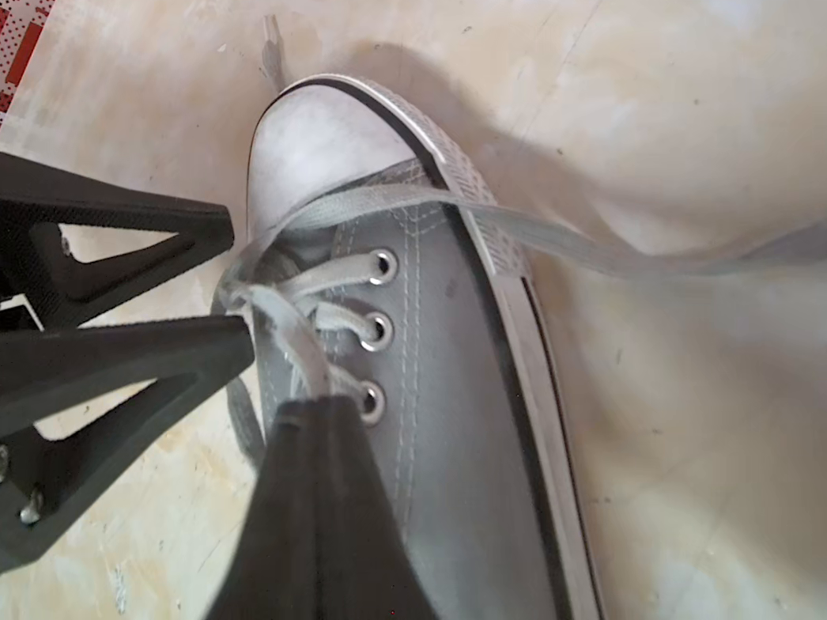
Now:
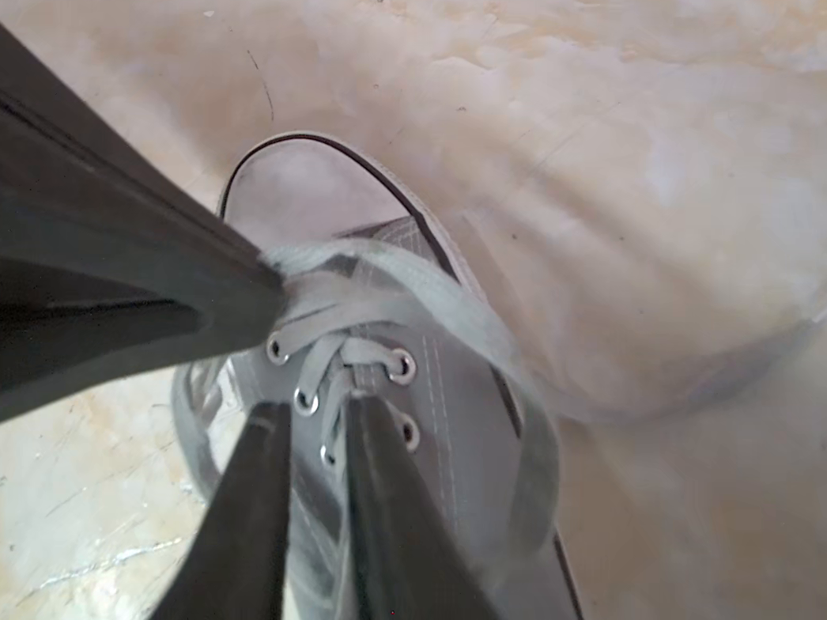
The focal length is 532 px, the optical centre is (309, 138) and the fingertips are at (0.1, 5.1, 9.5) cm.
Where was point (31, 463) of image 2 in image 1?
[177, 525]
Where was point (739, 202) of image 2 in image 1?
out of view
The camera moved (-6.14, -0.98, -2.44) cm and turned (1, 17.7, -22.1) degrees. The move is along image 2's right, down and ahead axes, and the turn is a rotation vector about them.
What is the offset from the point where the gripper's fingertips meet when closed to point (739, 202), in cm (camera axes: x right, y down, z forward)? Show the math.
Same point in image 1: out of view, so can't triangulate
Depth by eye ~ 19.1 cm
Right of the camera ~ 15.5 cm
Down from the camera ~ 2.1 cm
Offset = (right, down, depth) - fingertips = (15.5, 2.1, 19.1) - (0.1, 5.1, 9.5) = (15.4, -3.0, 9.6) cm
If I closed now, would that point be between the fingertips? no
